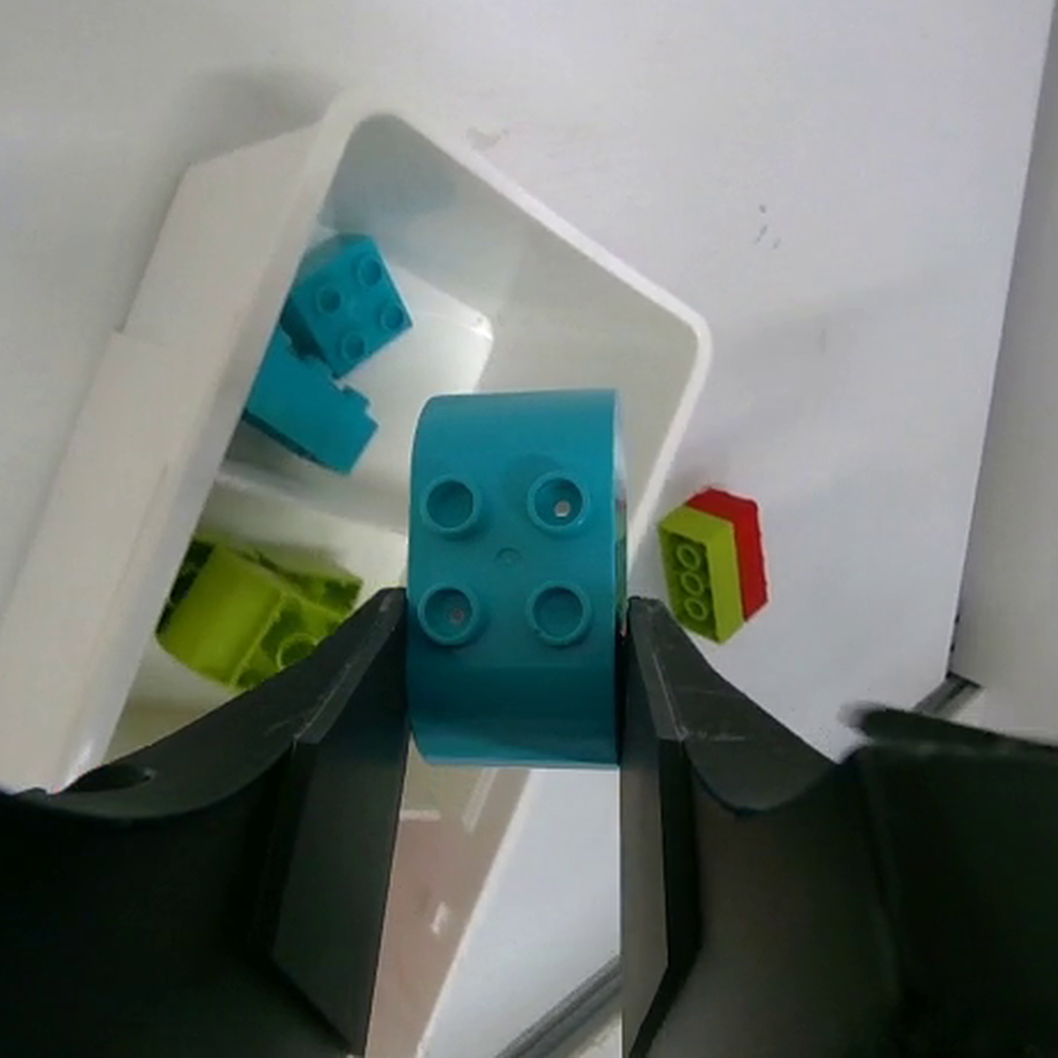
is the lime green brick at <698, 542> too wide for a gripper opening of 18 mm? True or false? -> true
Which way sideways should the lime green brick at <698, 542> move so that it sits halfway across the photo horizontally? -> left
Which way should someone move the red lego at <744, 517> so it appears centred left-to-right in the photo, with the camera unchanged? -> left
